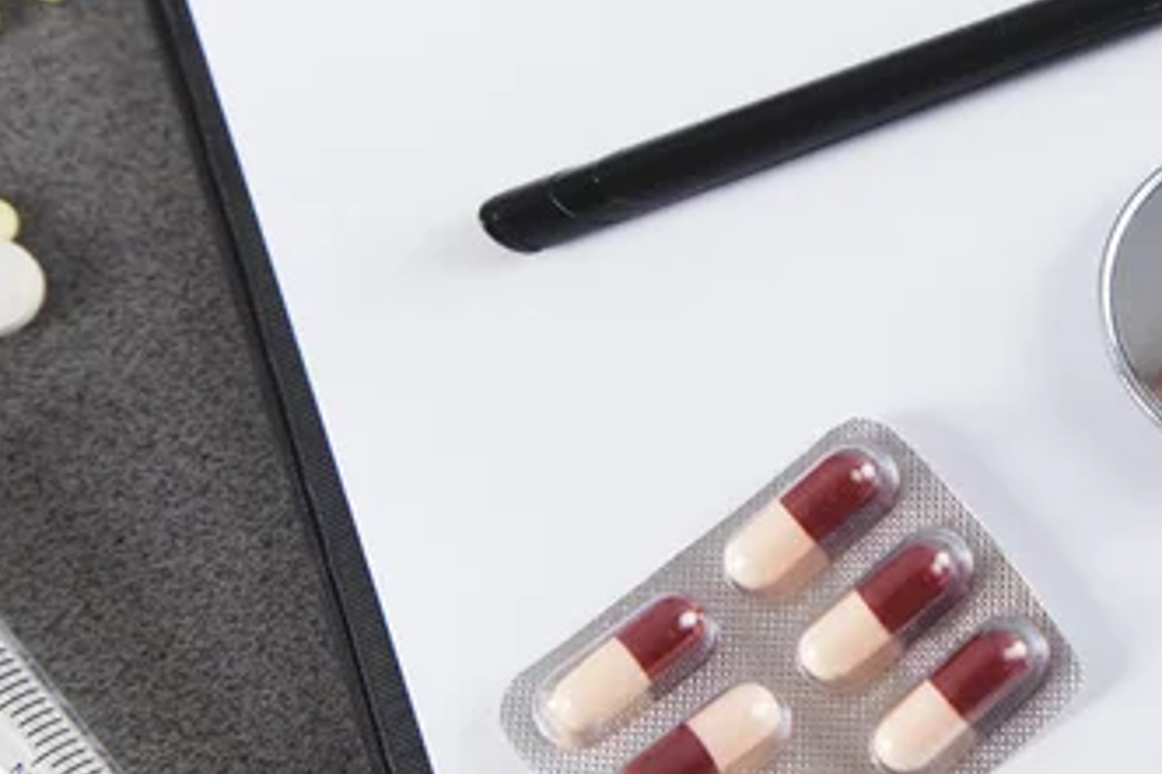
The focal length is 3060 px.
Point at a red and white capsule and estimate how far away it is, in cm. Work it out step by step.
Position in the image: (887, 611)
Edges: (810, 674), (964, 544)
Span in pixels = sqrt((964 - 810)^2 + (674 - 544)^2) = 202 px
Actual span: about 2.3 cm
Depth = focal length * actual span / span in pixels = 3060 * 2.3 / 202 = 34.8 cm
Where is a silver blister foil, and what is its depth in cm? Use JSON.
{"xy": [810, 702], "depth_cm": 35.6}
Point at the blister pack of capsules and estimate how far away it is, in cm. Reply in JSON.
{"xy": [792, 695], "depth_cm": 35.6}
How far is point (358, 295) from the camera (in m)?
0.372
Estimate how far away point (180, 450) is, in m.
0.396
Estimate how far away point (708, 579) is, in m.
0.358
